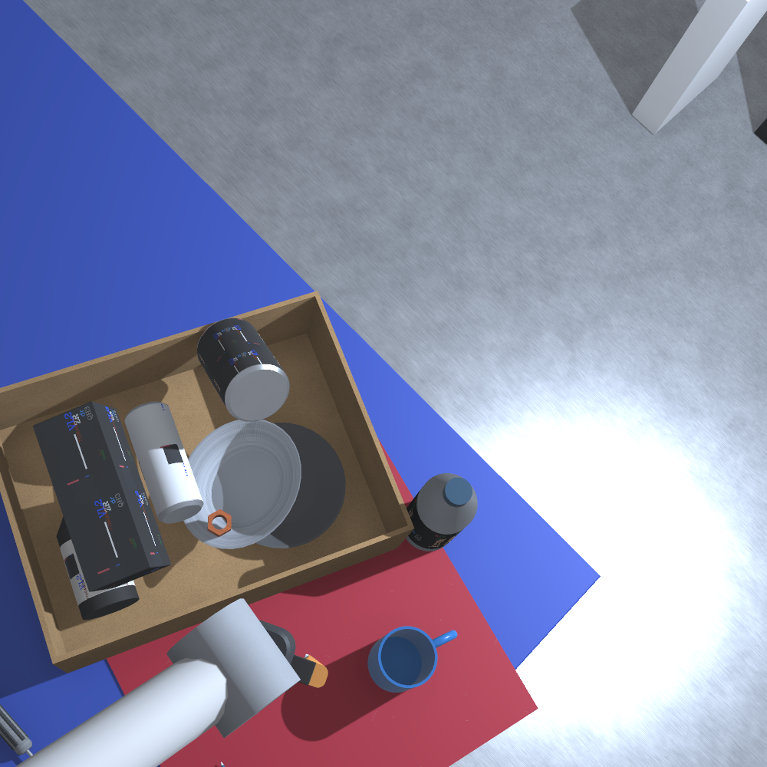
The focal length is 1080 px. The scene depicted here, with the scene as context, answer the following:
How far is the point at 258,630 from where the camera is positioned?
711 mm

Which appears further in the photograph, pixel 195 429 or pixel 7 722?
pixel 195 429

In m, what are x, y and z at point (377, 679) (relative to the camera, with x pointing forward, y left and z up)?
(1.217, 0.006, -0.334)

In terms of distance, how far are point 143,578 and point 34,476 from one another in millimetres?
176

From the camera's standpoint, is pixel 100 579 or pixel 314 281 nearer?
pixel 100 579

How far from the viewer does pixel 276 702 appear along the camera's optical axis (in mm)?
1220

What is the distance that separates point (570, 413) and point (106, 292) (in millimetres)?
1126

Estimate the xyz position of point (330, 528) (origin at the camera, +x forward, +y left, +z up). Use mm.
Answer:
(1292, 63, -173)

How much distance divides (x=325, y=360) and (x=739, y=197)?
1.47m

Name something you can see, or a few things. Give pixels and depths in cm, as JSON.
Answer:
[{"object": "can", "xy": [163, 462], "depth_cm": 120.5}, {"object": "box", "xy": [101, 495], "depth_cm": 111.4}]

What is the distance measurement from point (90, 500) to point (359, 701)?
386mm

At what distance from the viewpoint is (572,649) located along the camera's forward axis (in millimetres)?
2037

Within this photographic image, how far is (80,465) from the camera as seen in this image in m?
1.12

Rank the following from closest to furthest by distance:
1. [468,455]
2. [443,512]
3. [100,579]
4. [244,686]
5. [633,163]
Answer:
1. [244,686]
2. [100,579]
3. [443,512]
4. [468,455]
5. [633,163]

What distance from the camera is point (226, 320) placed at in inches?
48.10

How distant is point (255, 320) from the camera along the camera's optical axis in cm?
125.8

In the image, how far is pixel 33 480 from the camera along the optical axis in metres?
1.26

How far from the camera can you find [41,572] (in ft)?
3.99
